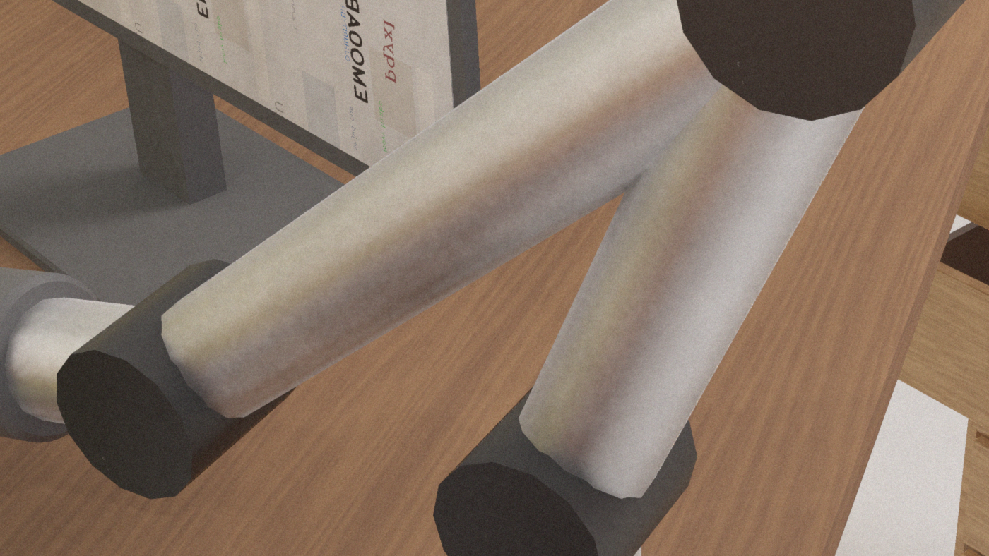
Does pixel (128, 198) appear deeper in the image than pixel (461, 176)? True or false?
true
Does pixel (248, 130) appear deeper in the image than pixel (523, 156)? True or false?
true
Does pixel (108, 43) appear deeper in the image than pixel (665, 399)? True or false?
true
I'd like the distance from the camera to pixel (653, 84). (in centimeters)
Pixel (653, 84) sits about 49.7 centimeters away.
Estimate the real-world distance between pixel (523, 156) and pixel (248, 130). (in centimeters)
The distance is about 63.1 centimeters.
